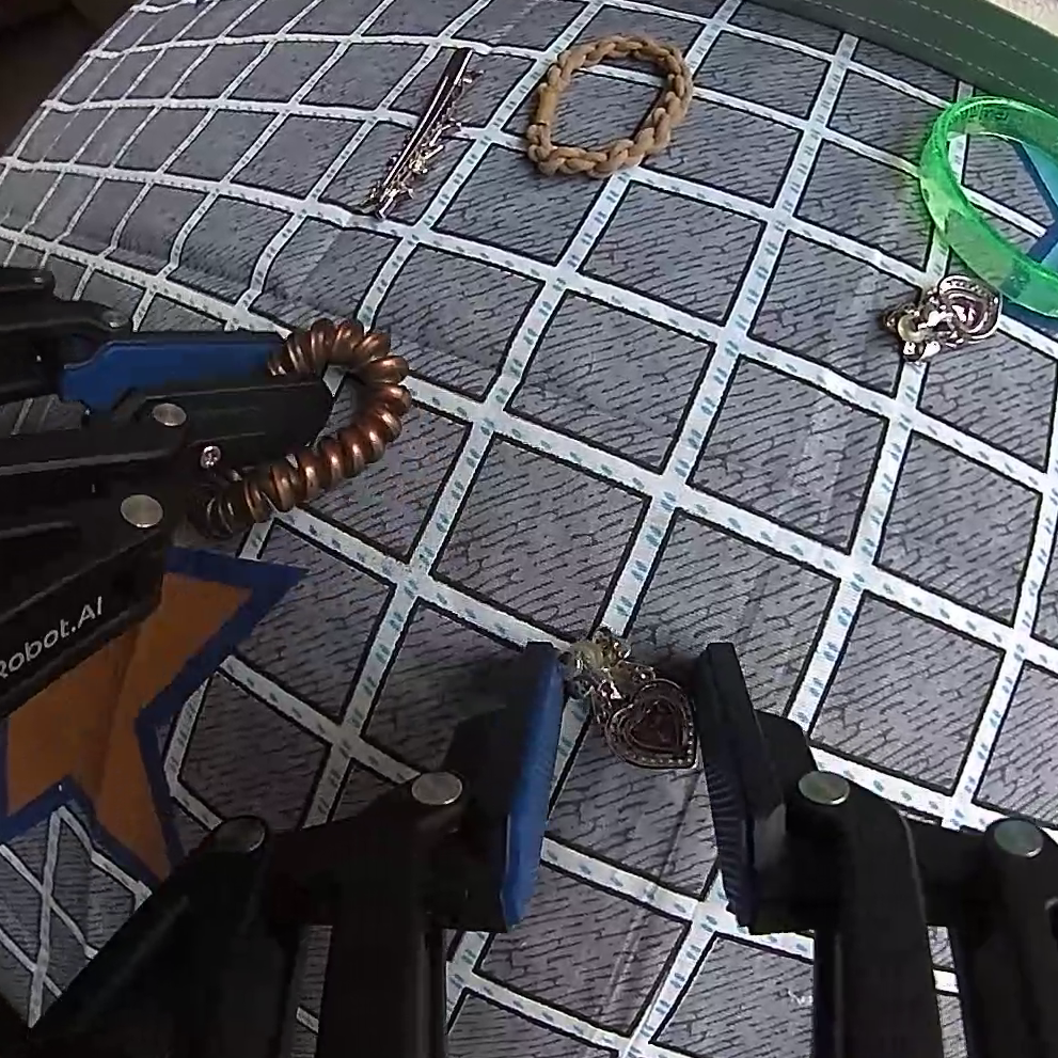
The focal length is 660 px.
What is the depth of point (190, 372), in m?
0.123
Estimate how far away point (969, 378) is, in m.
0.143
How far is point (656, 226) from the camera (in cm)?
15.6
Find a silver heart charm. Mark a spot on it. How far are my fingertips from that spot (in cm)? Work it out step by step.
Where the fingertips would meet: at (629, 682), depth ~ 12.9 cm
Silver heart charm: at (649, 723), depth ~ 12.4 cm
Forward = object depth - fingertip depth = 12.4 - 12.9 = -0.5 cm
Right of the fingertips ~ 0.4 cm
Down from the fingertips ~ 0.7 cm
Total distance = sqrt(forward**2 + right**2 + down**2) = sqrt((-0.5)**2 + 0.4**2 + 0.7**2) = 0.9 cm
